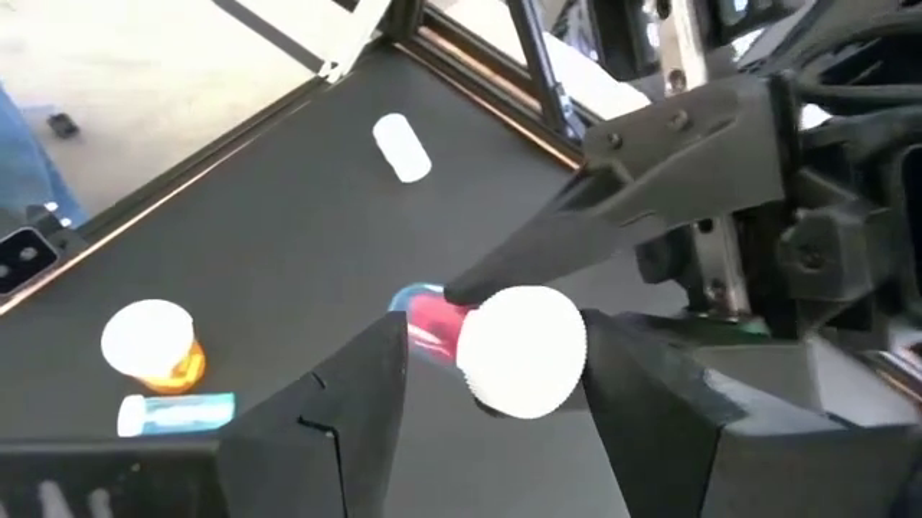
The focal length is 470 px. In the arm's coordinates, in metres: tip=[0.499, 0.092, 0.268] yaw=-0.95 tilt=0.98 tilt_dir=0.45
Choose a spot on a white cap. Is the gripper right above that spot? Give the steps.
White cap: pixel (523, 331)
Where the gripper would land: (505, 337)
Gap right in the picture ≈ -0.001 m
Gap up in the picture ≈ -0.005 m
Picture right, in the arm's axes = (cos(yaw), sin(yaw)) = (cos(-0.95), sin(-0.95)) = (0.582, -0.813)
Picture up, in the arm's axes = (-sin(yaw), cos(yaw)) = (0.813, 0.582)
Move = gap right × picture right + gap up × picture up = -0.001 × (0.582, -0.813) + (-0.005) × (0.813, 0.582) = (-0.005, -0.002) m
Target = tip + move = (0.499, 0.092) + (-0.005, -0.002) = (0.494, 0.090) m
Length of the move = √((-0.005)² + (-0.002)²) = 0.005 m
Lined up (within 0.02 m)? 0.005 < 0.02, so yes
